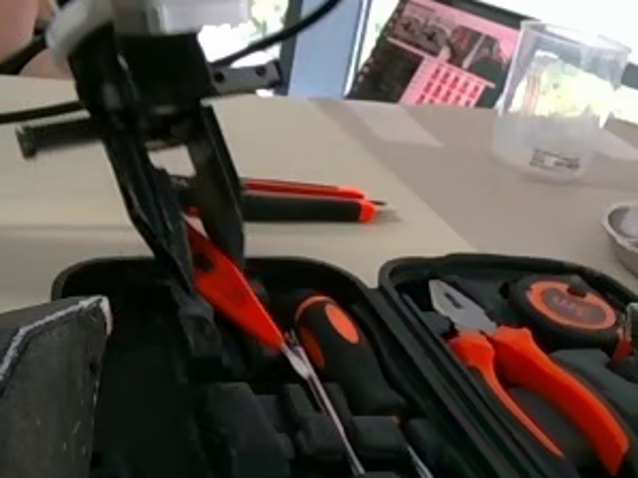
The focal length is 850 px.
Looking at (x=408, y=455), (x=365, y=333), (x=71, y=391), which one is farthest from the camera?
(x=365, y=333)

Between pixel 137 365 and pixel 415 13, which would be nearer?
pixel 137 365

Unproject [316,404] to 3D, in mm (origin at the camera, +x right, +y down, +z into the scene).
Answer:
(-1, 63, 317)

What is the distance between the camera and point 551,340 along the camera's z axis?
394 mm

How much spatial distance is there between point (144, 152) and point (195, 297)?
0.064 metres

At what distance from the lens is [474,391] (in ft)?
1.059

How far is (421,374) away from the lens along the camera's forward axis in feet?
1.096

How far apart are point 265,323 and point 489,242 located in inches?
9.74

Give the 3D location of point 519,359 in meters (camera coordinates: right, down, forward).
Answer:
(0.086, 0.052, 0.360)

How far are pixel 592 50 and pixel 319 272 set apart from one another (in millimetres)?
382

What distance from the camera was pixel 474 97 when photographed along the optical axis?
106.5 cm

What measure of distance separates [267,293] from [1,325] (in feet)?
1.025

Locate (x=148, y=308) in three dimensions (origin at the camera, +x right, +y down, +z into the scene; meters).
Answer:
(-0.074, 0.030, 0.364)

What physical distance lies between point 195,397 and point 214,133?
0.370 feet

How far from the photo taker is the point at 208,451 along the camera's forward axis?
29.1cm

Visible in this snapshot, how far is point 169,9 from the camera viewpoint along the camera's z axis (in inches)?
11.84

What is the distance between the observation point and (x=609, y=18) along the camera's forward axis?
3.448 ft

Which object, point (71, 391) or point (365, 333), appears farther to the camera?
point (365, 333)

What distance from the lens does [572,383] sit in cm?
34.0

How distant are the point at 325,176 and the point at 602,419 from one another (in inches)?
13.03

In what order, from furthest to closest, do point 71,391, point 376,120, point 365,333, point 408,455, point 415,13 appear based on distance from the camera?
1. point 415,13
2. point 376,120
3. point 365,333
4. point 408,455
5. point 71,391

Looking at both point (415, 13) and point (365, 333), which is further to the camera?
point (415, 13)

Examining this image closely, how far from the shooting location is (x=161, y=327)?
35.7 cm
